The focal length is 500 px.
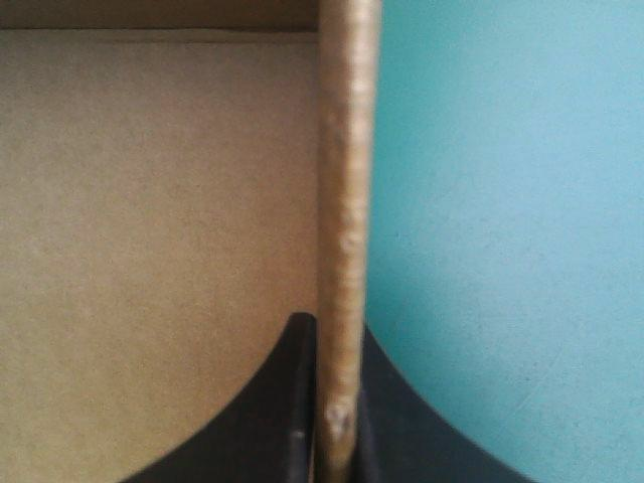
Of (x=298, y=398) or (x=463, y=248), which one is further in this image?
(x=463, y=248)

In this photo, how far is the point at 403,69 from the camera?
0.37 m

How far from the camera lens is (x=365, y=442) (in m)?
0.07

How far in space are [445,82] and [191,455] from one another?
0.34 meters

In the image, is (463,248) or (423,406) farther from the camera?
(463,248)

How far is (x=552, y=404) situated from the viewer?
0.28 meters

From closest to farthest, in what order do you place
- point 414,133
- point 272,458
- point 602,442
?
point 272,458 < point 602,442 < point 414,133

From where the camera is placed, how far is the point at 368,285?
32.4 cm

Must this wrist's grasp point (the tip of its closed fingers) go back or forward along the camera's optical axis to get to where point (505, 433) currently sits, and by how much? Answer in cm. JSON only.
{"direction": "forward", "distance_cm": 15.5}

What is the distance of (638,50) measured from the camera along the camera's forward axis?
12.96 inches

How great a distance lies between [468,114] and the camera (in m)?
0.34

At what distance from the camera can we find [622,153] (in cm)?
31.1

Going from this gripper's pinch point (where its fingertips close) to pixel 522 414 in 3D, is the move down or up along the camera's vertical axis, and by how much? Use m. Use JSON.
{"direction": "down", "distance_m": 0.076}

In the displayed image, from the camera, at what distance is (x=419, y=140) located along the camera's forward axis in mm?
347

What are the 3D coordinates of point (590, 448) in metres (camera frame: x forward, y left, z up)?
(0.265, -0.142, -0.122)

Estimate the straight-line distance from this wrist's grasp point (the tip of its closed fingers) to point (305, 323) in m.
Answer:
0.02

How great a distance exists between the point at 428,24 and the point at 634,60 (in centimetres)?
14.0

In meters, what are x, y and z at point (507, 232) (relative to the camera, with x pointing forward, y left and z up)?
(0.312, -0.117, -0.009)

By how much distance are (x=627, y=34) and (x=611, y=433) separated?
0.25 m

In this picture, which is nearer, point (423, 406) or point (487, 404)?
point (423, 406)

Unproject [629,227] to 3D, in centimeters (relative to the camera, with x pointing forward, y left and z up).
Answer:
(29.6, -18.2, -0.6)

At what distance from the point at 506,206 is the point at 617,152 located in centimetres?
7.4

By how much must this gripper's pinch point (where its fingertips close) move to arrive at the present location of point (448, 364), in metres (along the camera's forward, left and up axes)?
(0.173, -0.074, -0.055)

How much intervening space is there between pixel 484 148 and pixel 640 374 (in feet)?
0.52

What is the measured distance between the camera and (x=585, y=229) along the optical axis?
11.87 inches

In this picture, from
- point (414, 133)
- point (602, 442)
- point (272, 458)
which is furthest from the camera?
point (414, 133)

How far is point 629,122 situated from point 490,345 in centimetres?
16.7
